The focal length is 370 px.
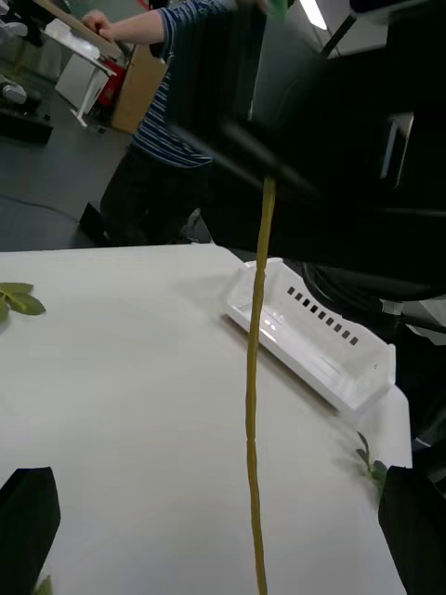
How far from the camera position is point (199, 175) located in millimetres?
1641

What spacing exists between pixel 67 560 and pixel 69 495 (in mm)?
50

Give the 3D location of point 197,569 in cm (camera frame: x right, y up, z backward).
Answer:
(-2.1, -24.8, -32.9)

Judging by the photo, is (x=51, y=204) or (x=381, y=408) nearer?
(x=381, y=408)

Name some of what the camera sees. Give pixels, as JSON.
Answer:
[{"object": "hanging stem", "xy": [254, 399]}]

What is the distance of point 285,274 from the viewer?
37.64 inches

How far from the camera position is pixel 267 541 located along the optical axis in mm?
391

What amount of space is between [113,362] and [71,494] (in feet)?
0.616

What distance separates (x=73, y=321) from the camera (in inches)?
20.01

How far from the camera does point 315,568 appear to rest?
1.300 ft

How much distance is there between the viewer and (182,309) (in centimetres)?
70.6

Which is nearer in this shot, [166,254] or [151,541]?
[151,541]

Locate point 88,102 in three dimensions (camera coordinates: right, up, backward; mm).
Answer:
(-1892, 2795, -5169)

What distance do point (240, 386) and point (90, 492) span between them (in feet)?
1.014

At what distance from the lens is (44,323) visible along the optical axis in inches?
18.58

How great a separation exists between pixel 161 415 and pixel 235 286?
0.360m

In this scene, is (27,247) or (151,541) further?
(27,247)

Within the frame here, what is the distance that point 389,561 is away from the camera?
1.526 feet
